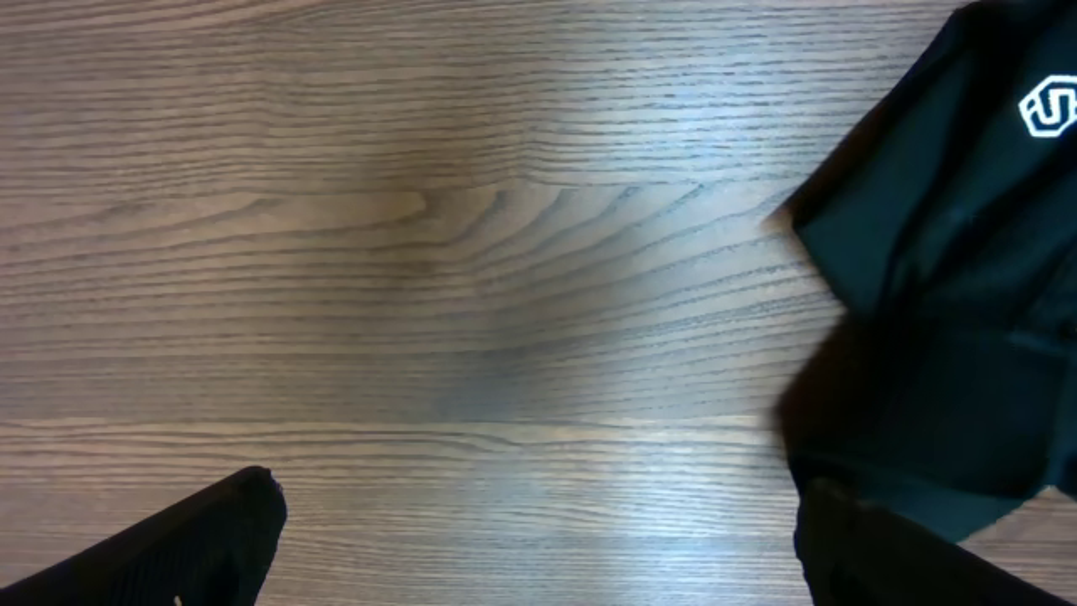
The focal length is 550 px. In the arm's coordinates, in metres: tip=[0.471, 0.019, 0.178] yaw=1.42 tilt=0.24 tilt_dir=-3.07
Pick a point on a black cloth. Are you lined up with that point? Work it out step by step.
Black cloth: at (936, 204)
Going straight down, the gripper lands at: (557, 290)
Error right in the picture: about 0.171 m
Error up in the picture: about 0.045 m
Picture right, in the arm's axes = (cos(yaw), sin(yaw)) = (cos(1.42), sin(1.42)) = (0.150, 0.989)
Picture up, in the arm's axes = (-sin(yaw), cos(yaw)) = (-0.989, 0.150)
Move = error right * picture right + error up * picture up = 0.171 * (0.150, 0.989) + 0.045 * (-0.989, 0.150) = (-0.019, 0.176) m
Goal = tip + move = (0.471, 0.019) + (-0.019, 0.176) = (0.452, 0.195) m
Distance to move = sqrt((-0.019)^2 + 0.176^2) = 0.177 m
Lined up (within 0.02 m)? 0.177 >= 0.02, so no
